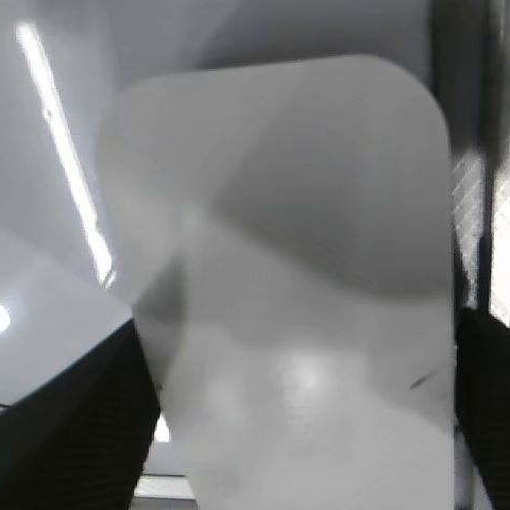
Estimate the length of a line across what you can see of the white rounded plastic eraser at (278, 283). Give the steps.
Real span ≈ 6.0 cm
Edge pixels: (130, 285), (452, 282)
Span in pixels = √((452 - 130)² + (285 - 282)²) = 322 px
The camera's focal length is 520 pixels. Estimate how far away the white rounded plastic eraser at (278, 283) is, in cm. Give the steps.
Distance = focal length × real span / span in pixels = 520 × 6.0 / 322 = 9.7 cm
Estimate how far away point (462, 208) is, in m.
0.121
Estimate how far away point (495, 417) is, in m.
0.096
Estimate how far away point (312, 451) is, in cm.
11.1
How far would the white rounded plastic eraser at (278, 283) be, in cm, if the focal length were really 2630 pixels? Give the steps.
Distance = focal length × real span / span in pixels = 2630 × 6.0 / 322 = 49.0 cm
